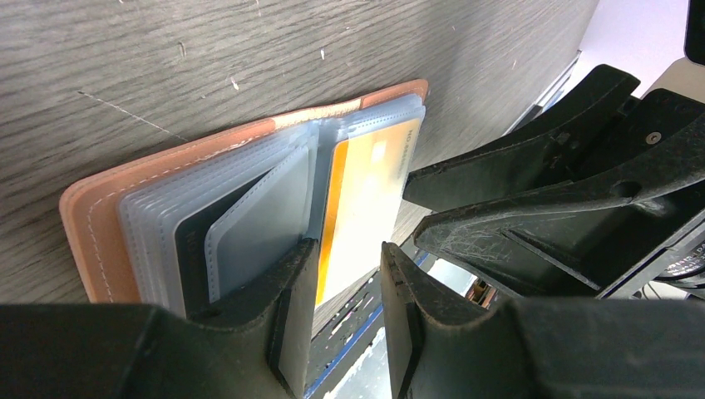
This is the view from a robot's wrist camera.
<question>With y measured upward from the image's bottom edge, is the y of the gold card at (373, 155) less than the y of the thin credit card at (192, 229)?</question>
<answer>No.</answer>
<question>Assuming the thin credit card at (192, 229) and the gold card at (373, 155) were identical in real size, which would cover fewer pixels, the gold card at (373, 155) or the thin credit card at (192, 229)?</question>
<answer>The gold card.</answer>
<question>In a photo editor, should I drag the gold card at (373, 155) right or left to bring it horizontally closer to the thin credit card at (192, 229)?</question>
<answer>Left.</answer>
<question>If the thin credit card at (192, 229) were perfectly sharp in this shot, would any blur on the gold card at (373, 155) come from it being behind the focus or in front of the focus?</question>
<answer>Behind the focus.</answer>
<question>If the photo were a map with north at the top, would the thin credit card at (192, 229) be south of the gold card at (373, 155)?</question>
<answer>Yes.</answer>
